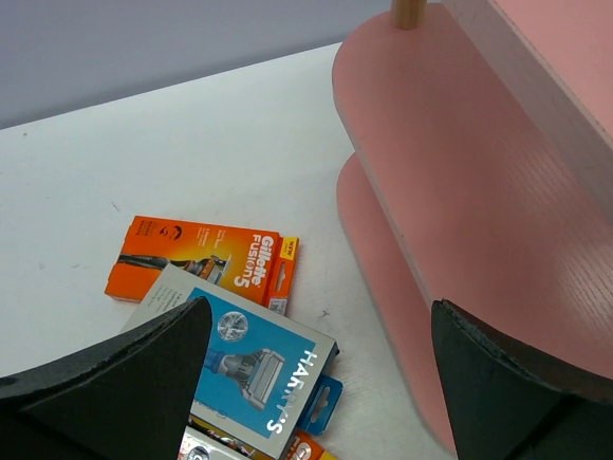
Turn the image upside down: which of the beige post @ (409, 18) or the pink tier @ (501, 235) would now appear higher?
the pink tier
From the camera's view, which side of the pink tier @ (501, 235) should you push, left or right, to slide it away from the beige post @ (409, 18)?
left
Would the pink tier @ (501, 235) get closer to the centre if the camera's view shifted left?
no
